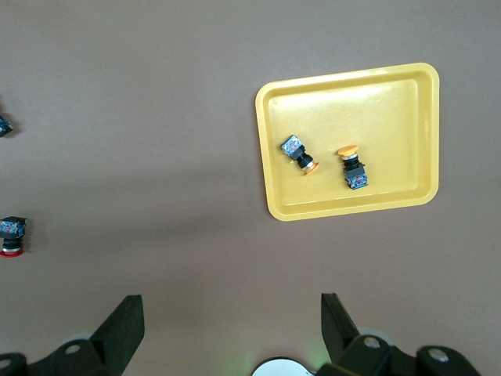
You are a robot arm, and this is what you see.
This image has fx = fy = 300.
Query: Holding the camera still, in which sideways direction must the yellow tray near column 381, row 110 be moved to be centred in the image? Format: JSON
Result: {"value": "left"}
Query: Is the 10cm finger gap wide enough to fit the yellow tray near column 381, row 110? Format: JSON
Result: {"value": false}
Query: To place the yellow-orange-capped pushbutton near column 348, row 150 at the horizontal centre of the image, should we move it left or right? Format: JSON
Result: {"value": "left"}
